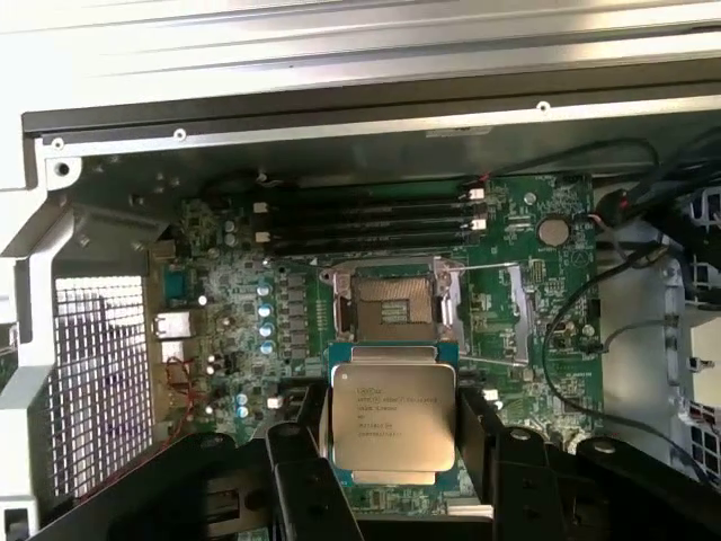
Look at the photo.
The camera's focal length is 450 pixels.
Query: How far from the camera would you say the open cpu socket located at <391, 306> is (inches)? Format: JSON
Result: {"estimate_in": 12.3}
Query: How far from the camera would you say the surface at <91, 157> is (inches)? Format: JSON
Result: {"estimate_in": 7.0}
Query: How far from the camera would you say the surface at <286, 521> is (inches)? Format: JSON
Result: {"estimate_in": 2.9}
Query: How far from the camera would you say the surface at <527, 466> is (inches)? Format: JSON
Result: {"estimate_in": 3.5}
